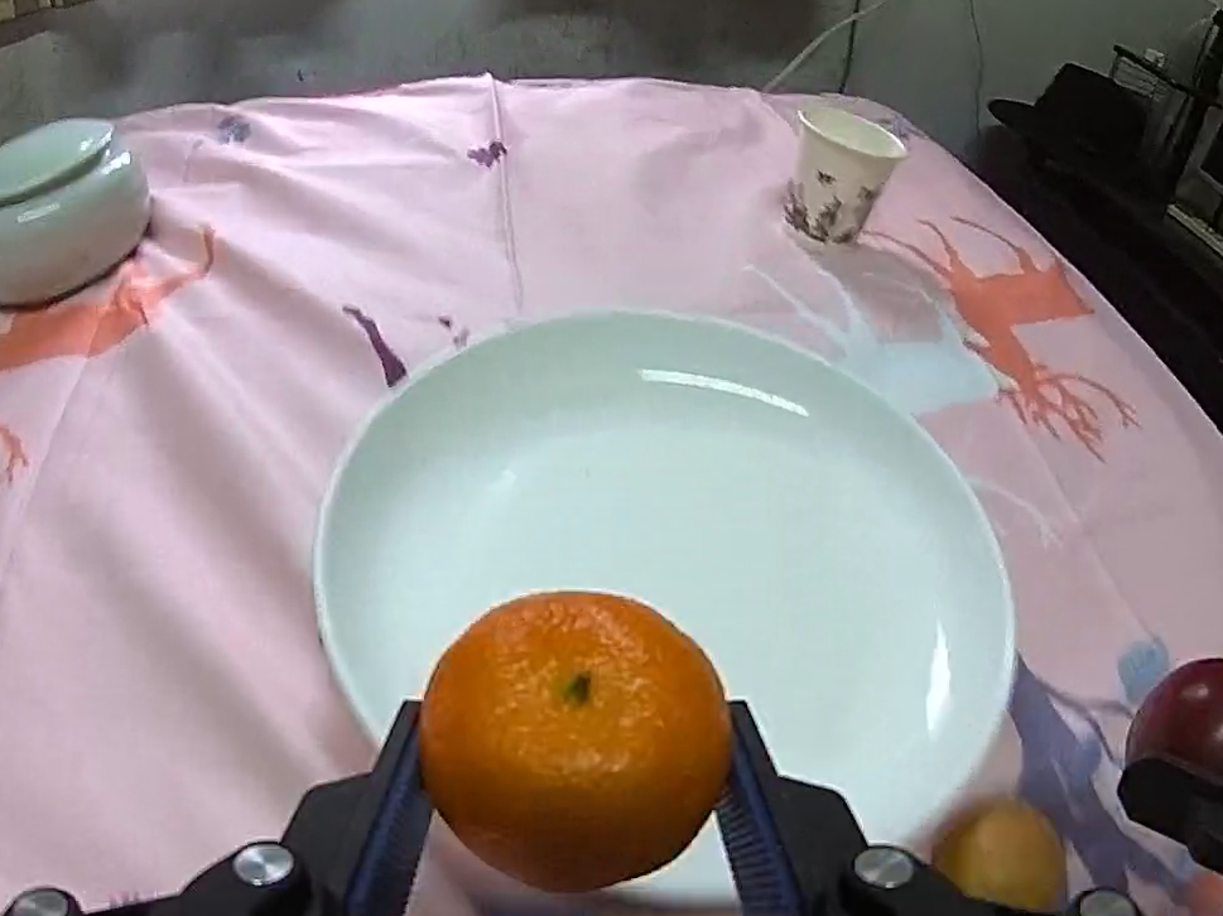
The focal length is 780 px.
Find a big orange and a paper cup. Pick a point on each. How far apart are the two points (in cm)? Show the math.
Big orange: at (573, 719), depth ≈ 9.2 cm
Paper cup: at (847, 155), depth ≈ 40.7 cm
Difference across the image ≈ 29.3 cm
Depth difference = 40.7 − 9.2 = 31.5 cm
Distance = √(difference across the image² + depth difference²) = √(29.3² + 31.5²) = 43.0 cm
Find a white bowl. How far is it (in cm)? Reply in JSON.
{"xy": [54, 206], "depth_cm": 35.3}
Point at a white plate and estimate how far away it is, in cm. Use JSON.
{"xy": [699, 468], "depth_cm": 32.4}
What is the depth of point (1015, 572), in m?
0.307
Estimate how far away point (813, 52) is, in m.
1.014
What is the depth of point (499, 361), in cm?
32.4
